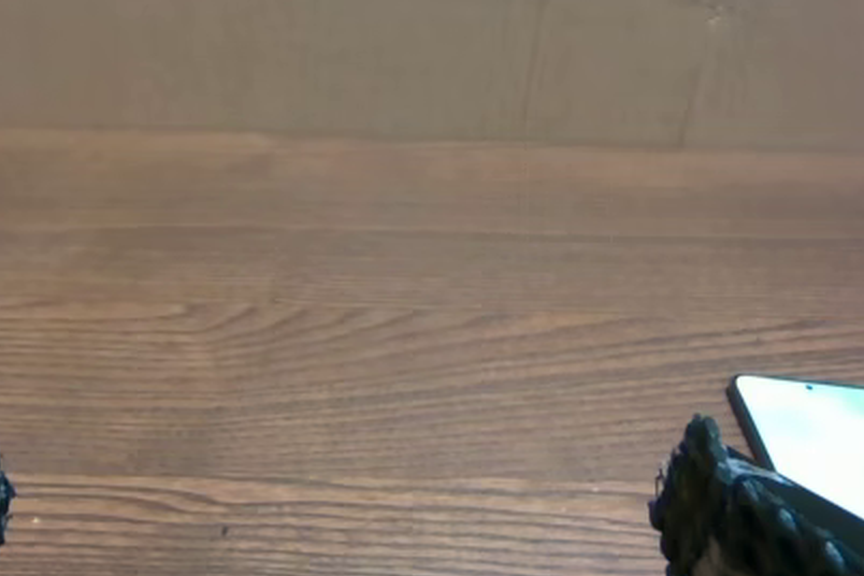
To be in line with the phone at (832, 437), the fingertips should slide 23 cm right.
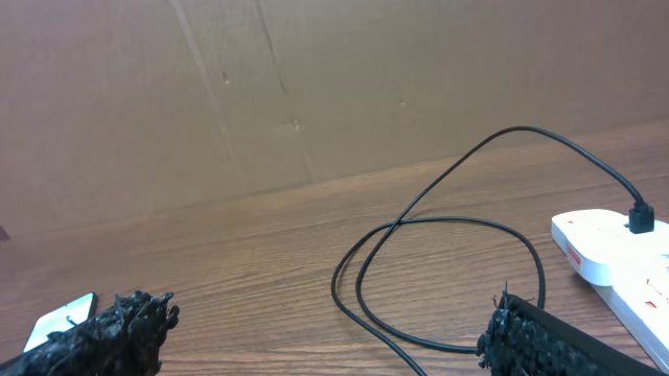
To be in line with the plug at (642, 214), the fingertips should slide 23 cm right.
